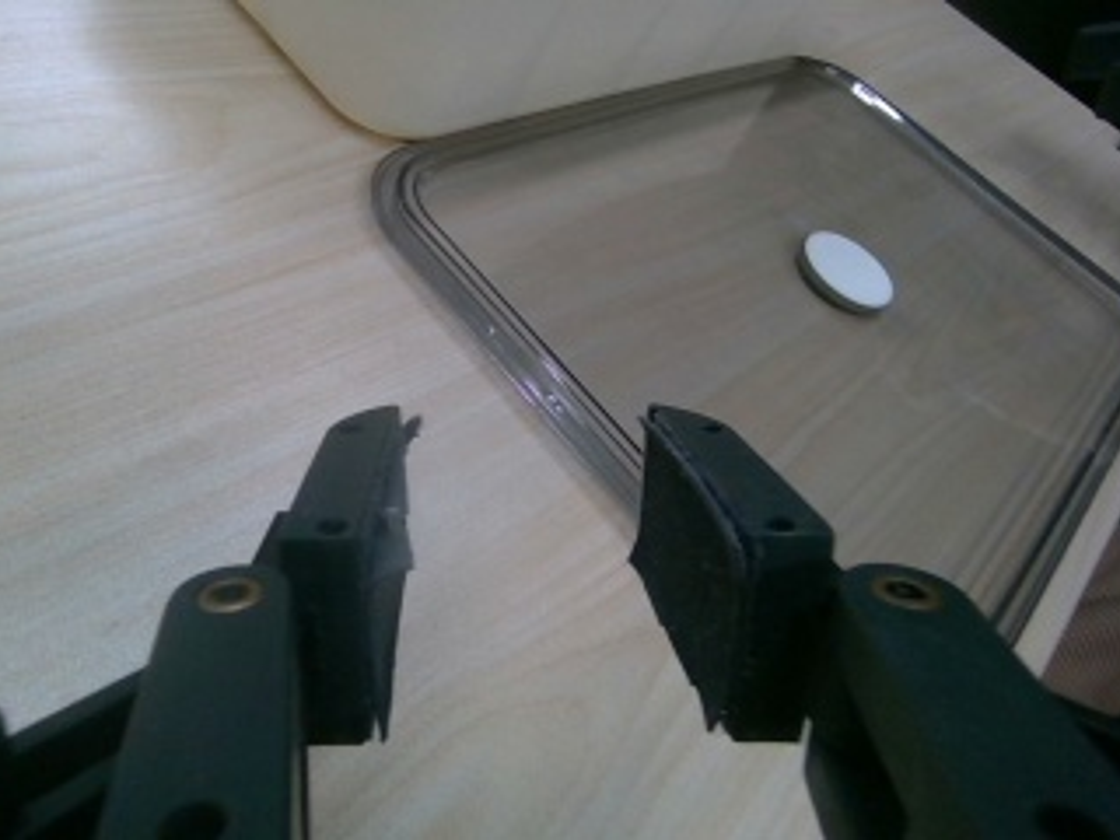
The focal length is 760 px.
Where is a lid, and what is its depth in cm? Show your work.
Position in the image: (607, 218)
Opposite edges: (527, 119), (1063, 548)
Size in pixels = sqrt((1063 - 527)^2 + (548 - 119)^2) = 687 px
True size ≈ 21.5 cm
Distance = focal length * true size / size in pixels = 760 * 21.5 / 687 = 23.8 cm
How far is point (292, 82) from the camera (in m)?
0.233
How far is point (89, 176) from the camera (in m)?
0.188
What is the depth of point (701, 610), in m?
0.084
